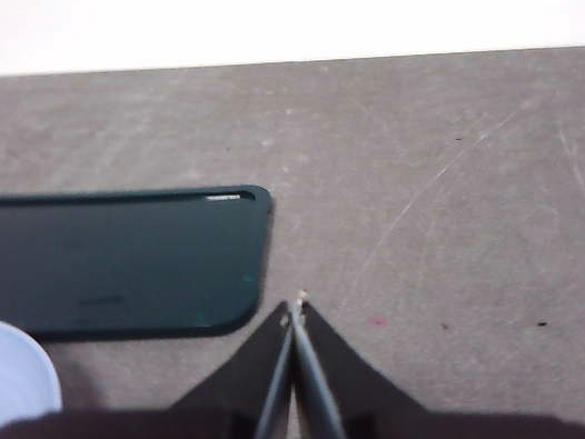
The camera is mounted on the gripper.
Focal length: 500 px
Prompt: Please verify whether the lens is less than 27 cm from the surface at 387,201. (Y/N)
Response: N

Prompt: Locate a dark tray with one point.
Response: 96,262

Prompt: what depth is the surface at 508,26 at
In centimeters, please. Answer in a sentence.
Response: I'd estimate 68.3 cm.

